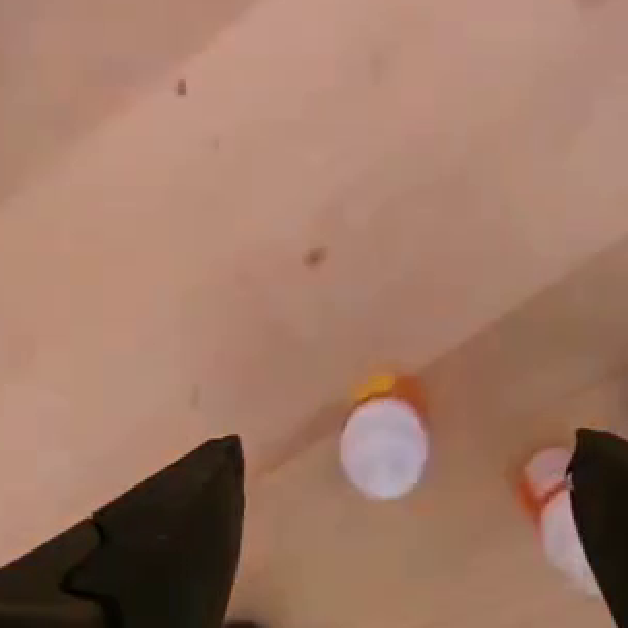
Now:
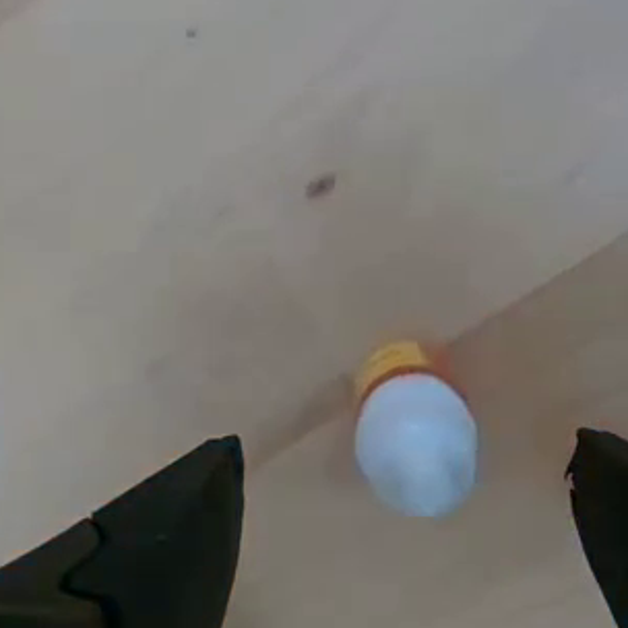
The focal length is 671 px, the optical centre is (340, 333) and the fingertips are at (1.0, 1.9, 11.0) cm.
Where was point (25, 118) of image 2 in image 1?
[94, 211]
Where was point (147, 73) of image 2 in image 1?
[184, 175]
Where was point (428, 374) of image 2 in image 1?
[395, 398]
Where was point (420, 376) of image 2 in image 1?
[388, 399]
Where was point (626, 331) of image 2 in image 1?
[555, 360]
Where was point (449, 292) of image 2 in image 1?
[415, 333]
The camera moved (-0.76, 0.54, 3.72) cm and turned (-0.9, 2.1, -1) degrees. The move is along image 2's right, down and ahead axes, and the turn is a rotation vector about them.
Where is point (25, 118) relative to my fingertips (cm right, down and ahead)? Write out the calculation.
In image 1: (94, 211)
Lens distortion: small
Corrected for the turn = (94, 211) rotated by (0.9, -2.1, 1) degrees = (67, 194)
Shift in y = 194 - 118 = 76 px
Pixels from centre = 194 - 333 = -139 px
Depth = (focal length · move down - pixels from centre · move ahead) / shift = (671 · 0.54 - (-139) · 3.72) / 76 = (362.34 - (-517.08)) / 76 = 879.42 / 76 = 11.6 cm
Right of the camera = (x - centre x) · depth / focal length = (25 - 340) · 11.6 / 671 = -5.4 cm
Down from the camera = (y - centre y) · depth / focal length = (118 - 333) · 11.6 / 671 = -3.7 cm
Offset = (right, down, depth) - fingertips = (-5.4, -3.7, 11.6) - (1.0, 1.9, 11.0) = (-6.4, -5.6, 0.6) cm
Would the fingertips close on that exact spot? no
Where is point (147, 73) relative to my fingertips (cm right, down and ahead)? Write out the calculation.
In image 1: (184, 175)
Lens distortion: small
Corrected for the turn = (184, 175) rotated by (0.9, -2.1, 1) degrees = (160, 159)
Shift in y = 159 - 73 = 86 px
Pixels from centre = 159 - 333 = -174 px
Depth = (focal length · move down - pixels from centre · move ahead) / shift = (671 · 0.54 - (-174) · 3.72) / 86 = (362.34 - (-647.28)) / 86 = 1009.62 / 86 = 11.7 cm
Right of the camera = (x - centre x) · depth / focal length = (147 - 340) · 11.7 / 671 = -3.4 cm
Down from the camera = (y - centre y) · depth / focal length = (73 - 333) · 11.7 / 671 = -4.5 cm
Offset = (right, down, depth) - fingertips = (-3.4, -4.5, 11.7) - (1.0, 1.9, 11.0) = (-4.4, -6.4, 0.7) cm
Would the fingertips close on that exact spot? no
